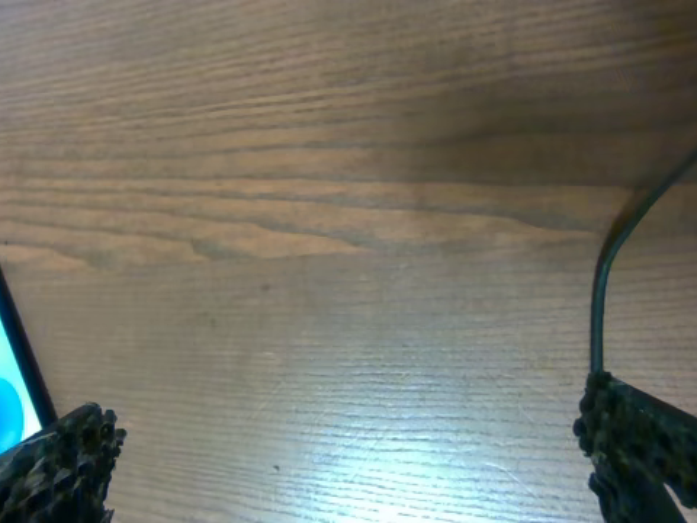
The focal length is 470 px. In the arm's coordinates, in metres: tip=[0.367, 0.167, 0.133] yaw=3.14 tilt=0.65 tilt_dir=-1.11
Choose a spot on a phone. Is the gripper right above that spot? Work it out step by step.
Phone: pixel (2, 408)
Going straight down, the gripper lands at: (424, 372)
Error right in the image ~ -0.269 m
Error up in the image ~ -0.033 m
Image right, in the arm's axes = (cos(yaw), sin(yaw)) = (cos(3.14), sin(3.14)) = (-1.000, 0.002)
Image up, in the arm's axes = (-sin(yaw), cos(yaw)) = (-0.002, -1.000)
Move = error right * image right + error up * image up = -0.269 * (-1.000, 0.002) + (-0.033) * (-0.002, -1.000) = (0.269, 0.032) m
Goal = tip + move = (0.367, 0.167) + (0.269, 0.032) = (0.636, 0.199) m
Distance to move = sqrt(0.269**2 + 0.032**2) = 0.271 m
Lined up (within 0.02 m)? 0.271 >= 0.02, so no
